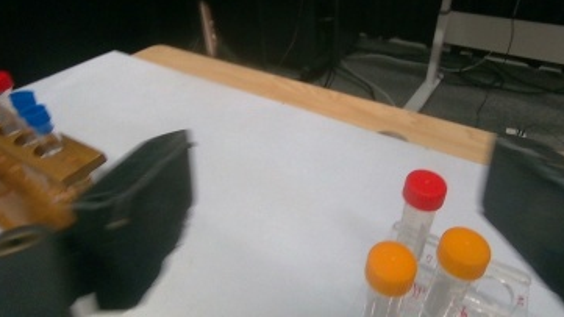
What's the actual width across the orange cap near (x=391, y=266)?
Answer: 0.021 m
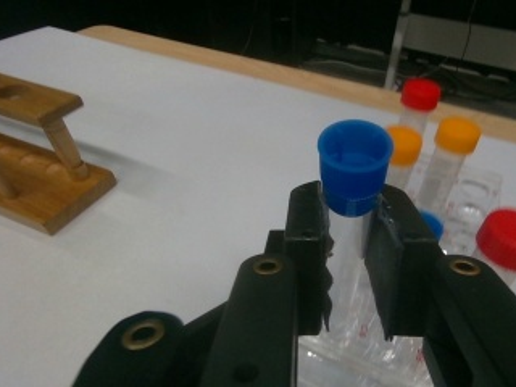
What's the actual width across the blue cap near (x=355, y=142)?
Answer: 0.013 m
